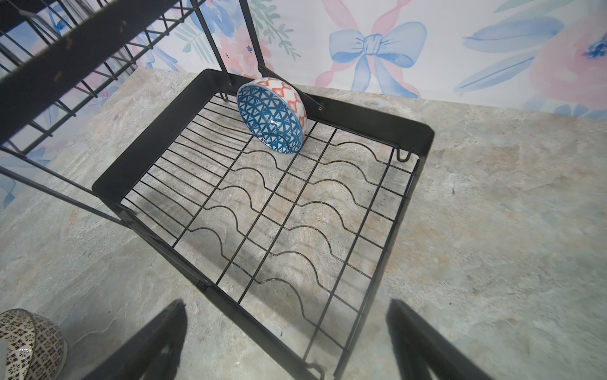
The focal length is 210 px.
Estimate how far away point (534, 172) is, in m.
0.273
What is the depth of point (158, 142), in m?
0.378
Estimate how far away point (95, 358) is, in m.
0.280
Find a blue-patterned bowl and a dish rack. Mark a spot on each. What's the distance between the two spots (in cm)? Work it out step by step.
Blue-patterned bowl: pixel (270, 106), depth: about 35.2 cm
Dish rack: pixel (277, 228), depth: about 30.1 cm
Difference across the image: about 18.1 cm
Depth difference = 35.2 - 30.1 = 5.1 cm
Distance = sqrt(difference across the image^2 + depth difference^2) = sqrt(18.1^2 + 5.1^2) = 18.8 cm
